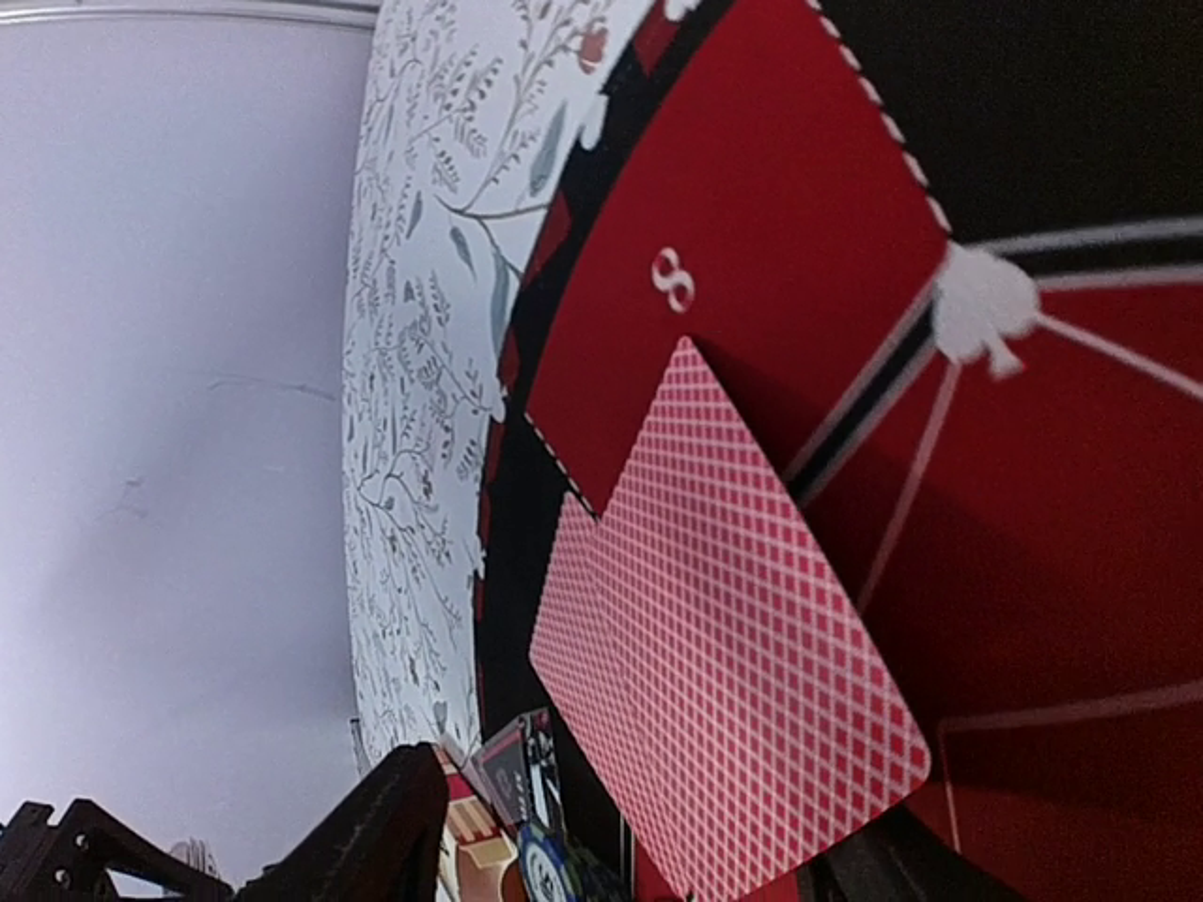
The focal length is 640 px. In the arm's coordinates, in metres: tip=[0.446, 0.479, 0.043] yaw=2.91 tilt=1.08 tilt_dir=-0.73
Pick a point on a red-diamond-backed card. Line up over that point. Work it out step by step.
Red-diamond-backed card: at (782, 741)
Going straight down, the gripper lands at: (731, 734)
Error right in the picture ~ 0.013 m
Error up in the picture ~ 0.004 m
Picture right, in the arm's axes = (cos(yaw), sin(yaw)) = (cos(2.91), sin(2.91)) = (-0.973, 0.230)
Picture up, in the arm's axes = (-sin(yaw), cos(yaw)) = (-0.230, -0.973)
Move = error right * picture right + error up * picture up = 0.013 * (-0.973, 0.230) + 0.004 * (-0.230, -0.973) = (-0.014, -0.001) m
Target = tip + move = (0.446, 0.479) + (-0.014, -0.001) = (0.432, 0.478) m
Length of the move = sqrt((-0.014)**2 + (-0.001)**2) = 0.014 m
Lined up already (within 0.02 m)? 0.014 < 0.02, so yes
